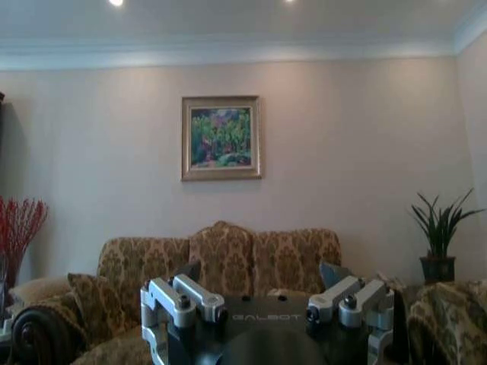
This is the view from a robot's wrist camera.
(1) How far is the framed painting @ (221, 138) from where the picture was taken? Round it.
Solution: Its depth is about 247 centimeters.
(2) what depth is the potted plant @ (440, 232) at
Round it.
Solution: The potted plant @ (440, 232) sits about 215 centimeters away.
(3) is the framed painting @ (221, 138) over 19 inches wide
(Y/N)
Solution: Y
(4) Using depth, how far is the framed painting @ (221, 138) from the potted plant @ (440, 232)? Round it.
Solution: My estimate is 208 centimeters.
